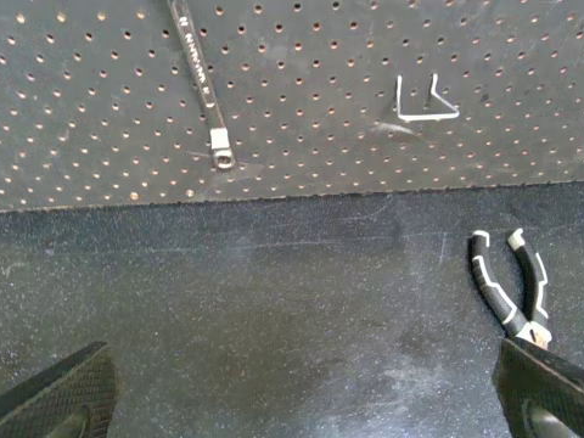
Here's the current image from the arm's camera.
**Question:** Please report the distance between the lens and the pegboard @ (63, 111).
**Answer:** 30.7 cm

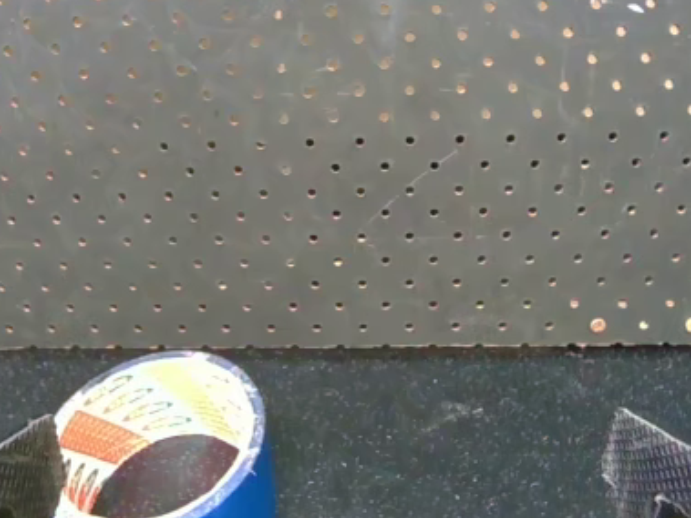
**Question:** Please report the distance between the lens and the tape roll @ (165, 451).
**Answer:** 28.0 cm

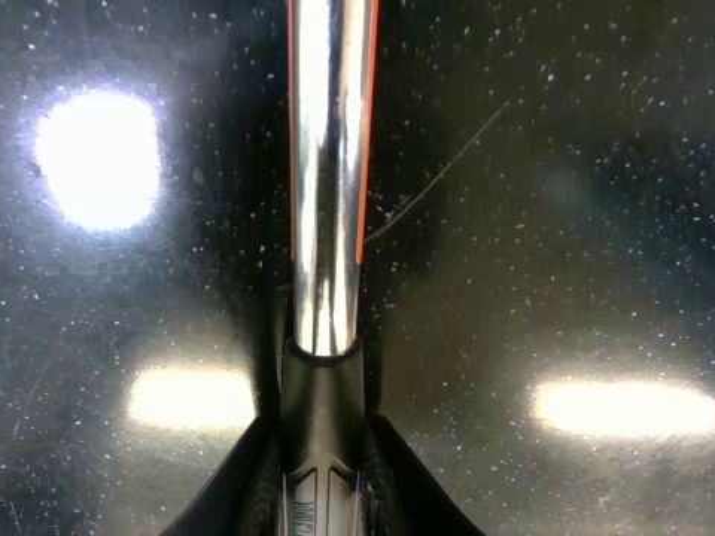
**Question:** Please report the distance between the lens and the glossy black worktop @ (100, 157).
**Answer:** 6.8 cm

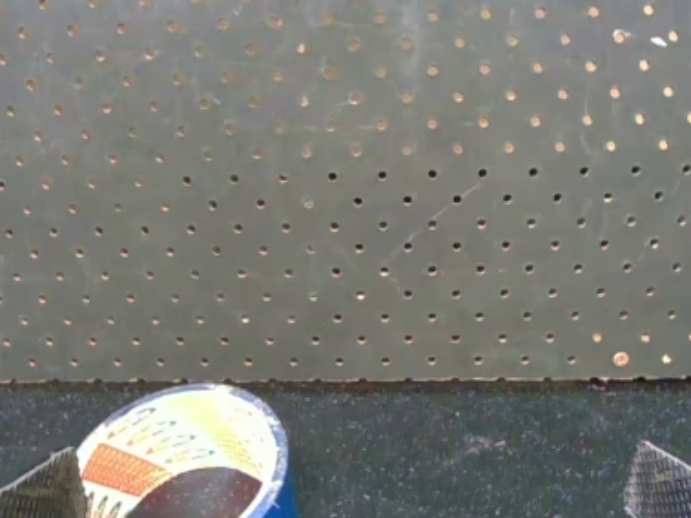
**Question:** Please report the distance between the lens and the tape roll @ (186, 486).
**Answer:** 27.8 cm

